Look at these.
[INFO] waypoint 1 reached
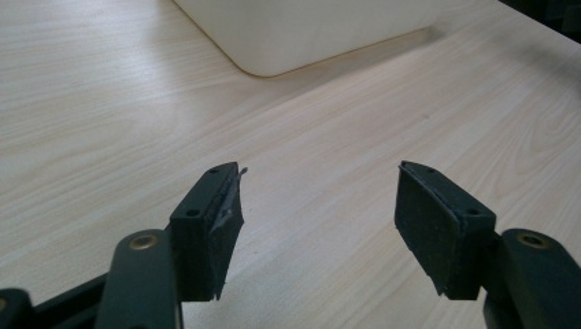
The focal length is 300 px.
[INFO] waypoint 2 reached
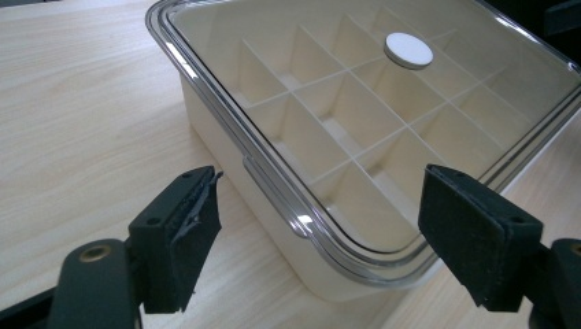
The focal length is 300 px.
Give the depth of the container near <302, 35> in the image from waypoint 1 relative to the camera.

Approximately 218 millimetres

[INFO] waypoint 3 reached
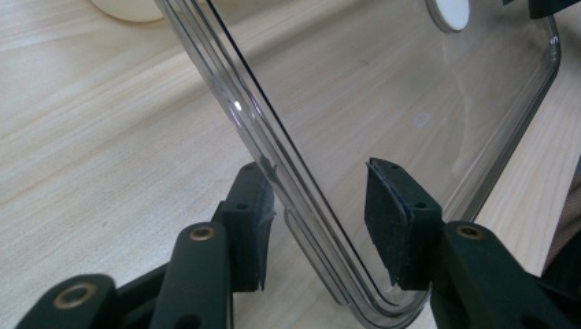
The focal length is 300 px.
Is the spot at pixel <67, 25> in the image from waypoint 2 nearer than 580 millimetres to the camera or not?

Yes

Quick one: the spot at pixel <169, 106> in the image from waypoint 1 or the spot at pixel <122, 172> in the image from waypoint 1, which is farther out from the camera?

The spot at pixel <169, 106> in the image from waypoint 1

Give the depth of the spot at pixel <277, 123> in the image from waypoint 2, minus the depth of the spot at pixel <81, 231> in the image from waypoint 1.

78 millimetres

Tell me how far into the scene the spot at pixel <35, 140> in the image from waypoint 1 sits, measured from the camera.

Approximately 163 millimetres

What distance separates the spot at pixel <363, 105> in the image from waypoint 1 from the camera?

Approximately 244 millimetres

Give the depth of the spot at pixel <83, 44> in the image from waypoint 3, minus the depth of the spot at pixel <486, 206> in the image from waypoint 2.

83 millimetres

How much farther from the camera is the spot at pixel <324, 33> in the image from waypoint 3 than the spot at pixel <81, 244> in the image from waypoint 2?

37 millimetres

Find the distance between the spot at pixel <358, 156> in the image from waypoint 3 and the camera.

Approximately 161 millimetres

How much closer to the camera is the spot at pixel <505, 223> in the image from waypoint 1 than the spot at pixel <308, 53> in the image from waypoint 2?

52 millimetres

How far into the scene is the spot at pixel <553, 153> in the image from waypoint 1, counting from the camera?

Approximately 261 millimetres

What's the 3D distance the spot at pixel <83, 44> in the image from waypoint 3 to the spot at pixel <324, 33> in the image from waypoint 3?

Approximately 143 millimetres

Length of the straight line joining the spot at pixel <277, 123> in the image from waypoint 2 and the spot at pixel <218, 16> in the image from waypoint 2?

Approximately 82 millimetres

